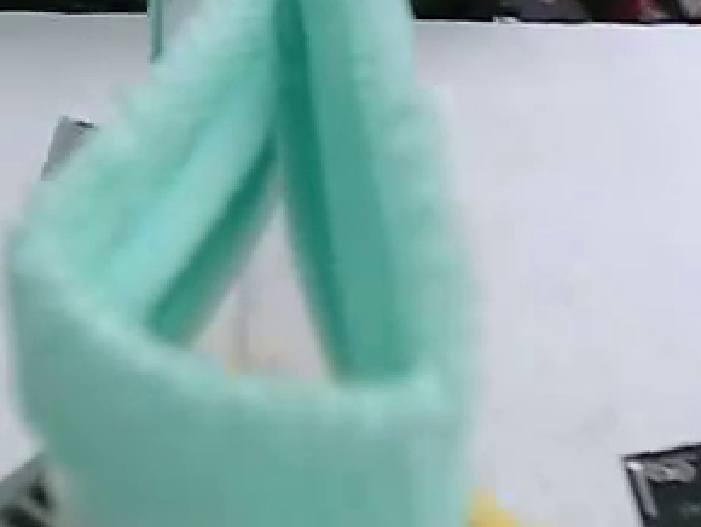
Let me know the depth of pixel (591, 455).

About 34.6 cm

What's the 3D distance pixel (455, 117) to pixel (591, 455)?

About 18.2 cm

Find out if pixel (692, 54) is farther than 30 cm from the camera

Yes

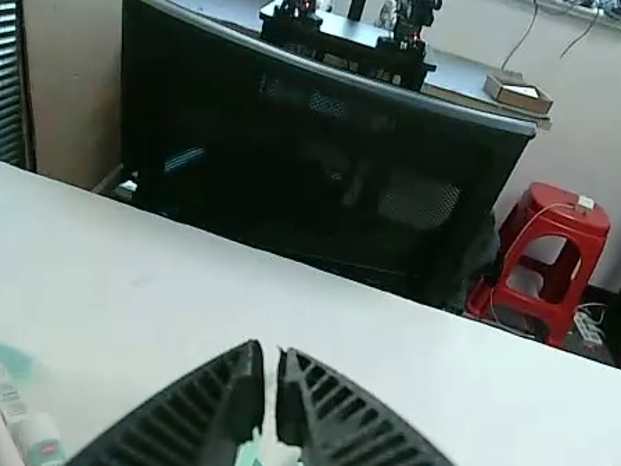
Let me know the depth of pixel (316, 312).

About 56.1 cm

What's the 3D distance the dark desk at pixel (315, 133) to pixel (81, 272)?

About 28.7 cm

Find out if pixel (405, 269) is farther than 150 cm from the camera

No

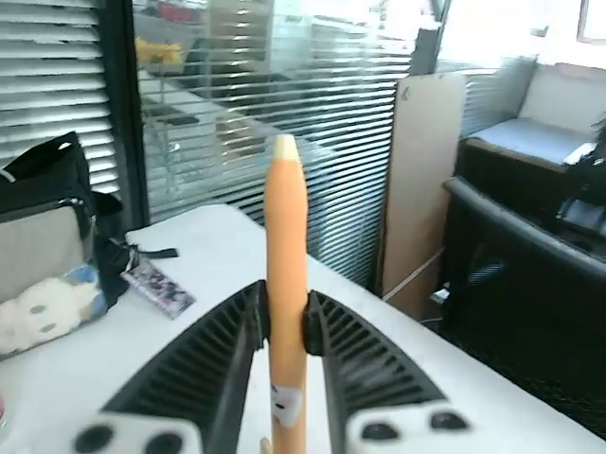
Let me know the depth of pixel (590, 164).

About 108.9 cm

What's the 3D distance pixel (251, 409) to pixel (57, 171)?

About 35.2 cm

Find out if pixel (69, 167) is farther than 30 cm from the camera

Yes

